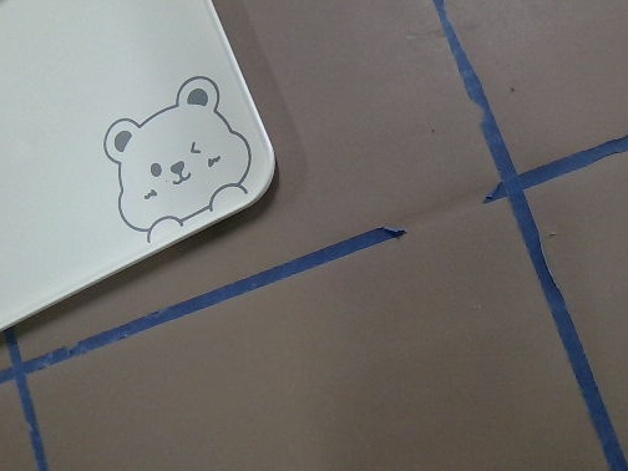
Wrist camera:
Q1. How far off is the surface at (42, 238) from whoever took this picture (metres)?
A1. 0.461

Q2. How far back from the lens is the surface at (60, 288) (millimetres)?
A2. 452

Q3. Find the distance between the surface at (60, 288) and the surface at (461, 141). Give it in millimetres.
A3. 320

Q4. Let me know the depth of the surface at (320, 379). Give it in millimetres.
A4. 387

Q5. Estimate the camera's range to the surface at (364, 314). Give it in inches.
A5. 15.0

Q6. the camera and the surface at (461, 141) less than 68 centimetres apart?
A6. Yes.

